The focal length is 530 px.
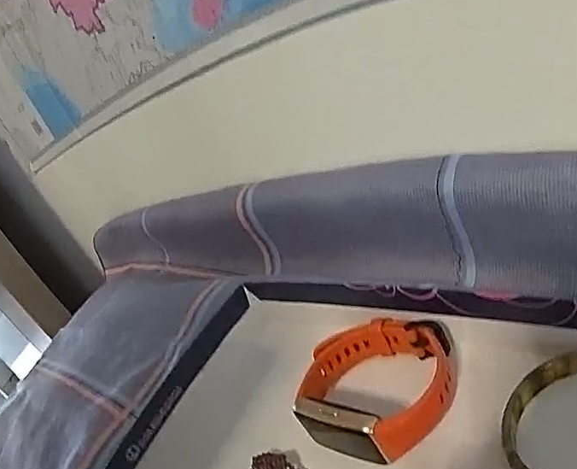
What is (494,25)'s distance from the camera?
21.5cm

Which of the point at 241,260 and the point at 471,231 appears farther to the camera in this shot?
the point at 241,260

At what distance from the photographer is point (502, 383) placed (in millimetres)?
181

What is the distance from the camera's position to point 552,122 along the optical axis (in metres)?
0.22

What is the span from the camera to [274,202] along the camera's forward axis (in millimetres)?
364

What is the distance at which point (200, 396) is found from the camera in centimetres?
27.1

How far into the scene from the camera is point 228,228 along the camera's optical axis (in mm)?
413

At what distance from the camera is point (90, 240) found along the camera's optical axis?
741 millimetres

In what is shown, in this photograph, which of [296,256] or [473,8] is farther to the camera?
[296,256]

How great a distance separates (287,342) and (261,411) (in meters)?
0.04

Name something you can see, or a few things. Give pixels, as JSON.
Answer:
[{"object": "orange smart band", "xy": [375, 399]}]

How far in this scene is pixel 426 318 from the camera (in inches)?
8.52

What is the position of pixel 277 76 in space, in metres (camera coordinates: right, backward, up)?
(-0.011, -0.321, 0.100)

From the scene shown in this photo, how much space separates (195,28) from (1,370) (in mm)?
3078

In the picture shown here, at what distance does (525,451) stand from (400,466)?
4.9 centimetres

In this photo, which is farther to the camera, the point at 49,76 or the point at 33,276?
the point at 33,276

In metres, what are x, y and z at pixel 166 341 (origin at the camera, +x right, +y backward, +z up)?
(-0.087, -0.356, -0.069)

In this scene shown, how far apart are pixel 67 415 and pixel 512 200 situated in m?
0.34
